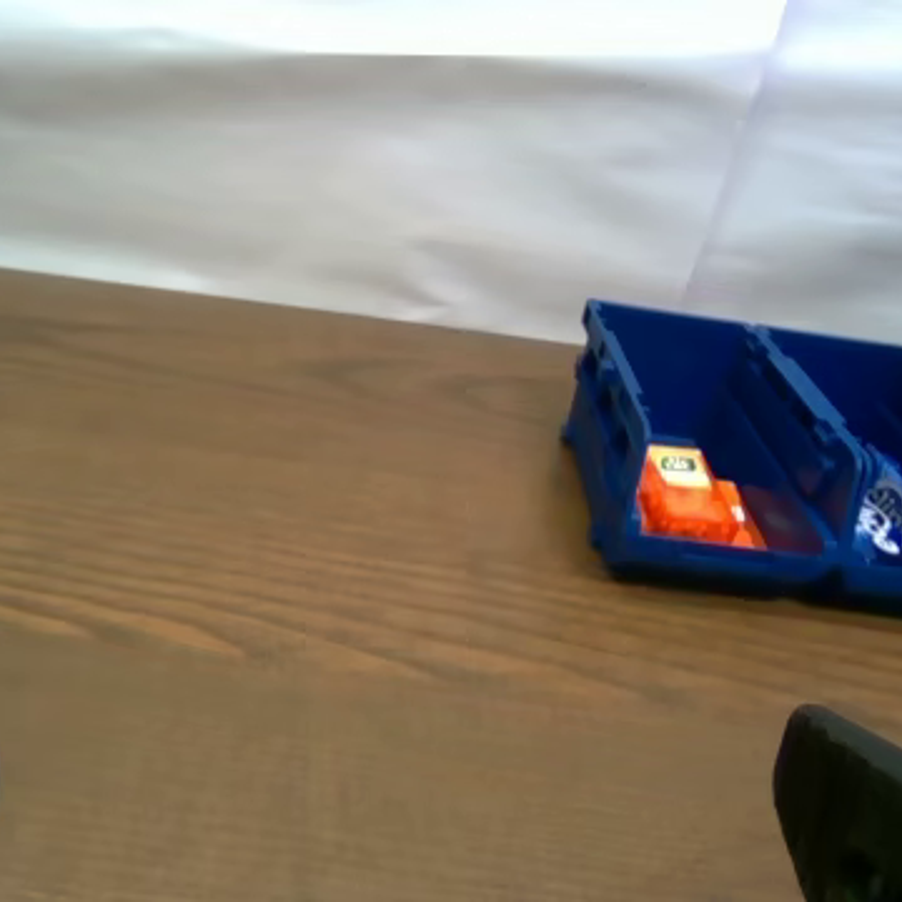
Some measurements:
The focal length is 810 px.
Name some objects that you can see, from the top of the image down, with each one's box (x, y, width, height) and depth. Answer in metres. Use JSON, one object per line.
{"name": "blue plastic bin", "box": [564, 301, 300, 293], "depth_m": 0.480}
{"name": "orange box", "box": [636, 446, 128, 103], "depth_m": 0.393}

